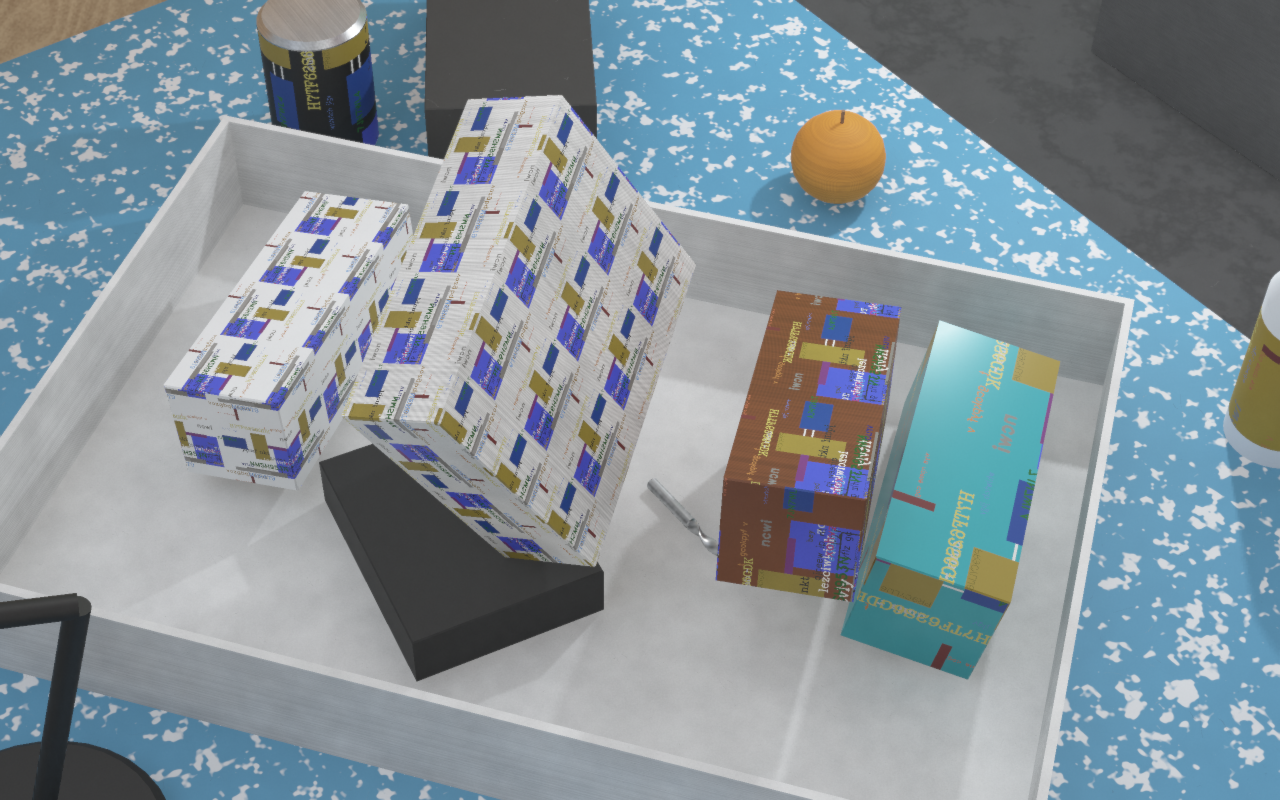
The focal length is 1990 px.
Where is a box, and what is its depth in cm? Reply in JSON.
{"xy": [808, 447], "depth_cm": 103.6}
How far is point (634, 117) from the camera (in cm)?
144.1
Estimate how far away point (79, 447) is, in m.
1.203
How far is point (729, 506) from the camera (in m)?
1.020
